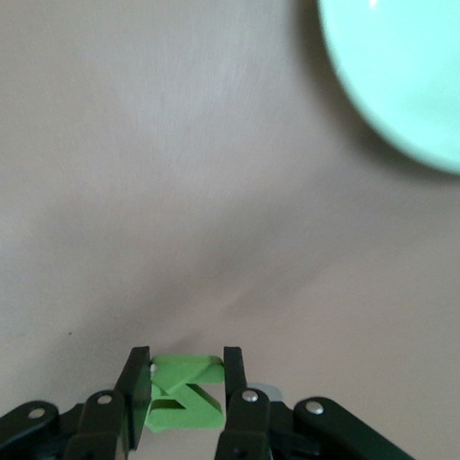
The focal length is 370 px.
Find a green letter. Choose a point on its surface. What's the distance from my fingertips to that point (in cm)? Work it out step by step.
Where the fingertips would meet: pixel (185, 366), depth ≈ 16.4 cm
Green letter: pixel (181, 395), depth ≈ 14.9 cm
Ahead = object depth − fingertip depth = 14.9 − 16.4 = -1.5 cm
Right of the fingertips ≈ -0.1 cm
Down from the fingertips ≈ 0.6 cm
Straight-line distance = √(ahead² + right² + down²) = √((-1.5)² + (-0.1)² + 0.6²) = 1.6 cm
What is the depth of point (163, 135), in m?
0.201
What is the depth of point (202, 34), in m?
0.194
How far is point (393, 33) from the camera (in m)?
0.199
